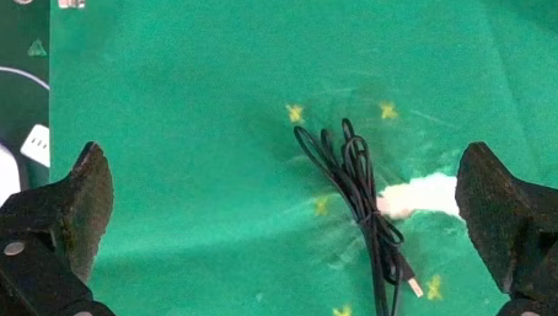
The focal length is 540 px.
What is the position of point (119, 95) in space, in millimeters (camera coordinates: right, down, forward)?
(-115, -45, 378)

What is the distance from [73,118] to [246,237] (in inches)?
5.82

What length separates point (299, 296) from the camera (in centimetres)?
35.5

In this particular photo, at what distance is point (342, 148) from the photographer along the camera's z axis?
1.243 ft

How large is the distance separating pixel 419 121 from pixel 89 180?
0.31 m

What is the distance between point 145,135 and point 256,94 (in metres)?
0.08

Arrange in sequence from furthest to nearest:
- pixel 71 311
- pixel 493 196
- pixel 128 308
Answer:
pixel 128 308 → pixel 493 196 → pixel 71 311

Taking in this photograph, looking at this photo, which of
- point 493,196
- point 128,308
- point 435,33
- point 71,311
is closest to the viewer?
point 71,311

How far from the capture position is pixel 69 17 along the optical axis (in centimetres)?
39.0

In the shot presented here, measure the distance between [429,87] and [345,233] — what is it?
12.6 cm

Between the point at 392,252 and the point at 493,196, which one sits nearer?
the point at 493,196

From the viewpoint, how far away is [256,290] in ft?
1.16

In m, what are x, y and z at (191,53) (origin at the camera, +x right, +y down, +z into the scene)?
(-0.065, -0.078, 0.391)

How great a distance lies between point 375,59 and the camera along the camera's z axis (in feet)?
1.32

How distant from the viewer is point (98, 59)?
383 mm

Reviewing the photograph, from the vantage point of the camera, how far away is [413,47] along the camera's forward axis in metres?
0.41

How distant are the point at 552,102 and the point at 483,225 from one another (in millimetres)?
316

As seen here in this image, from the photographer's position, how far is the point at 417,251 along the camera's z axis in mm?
370

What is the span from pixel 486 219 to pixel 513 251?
0.01m

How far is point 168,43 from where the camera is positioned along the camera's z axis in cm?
39.1

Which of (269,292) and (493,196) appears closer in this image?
(493,196)

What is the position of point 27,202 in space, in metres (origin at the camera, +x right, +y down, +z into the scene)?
(-0.055, 0.010, 0.115)

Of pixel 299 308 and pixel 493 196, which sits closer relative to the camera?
pixel 493 196
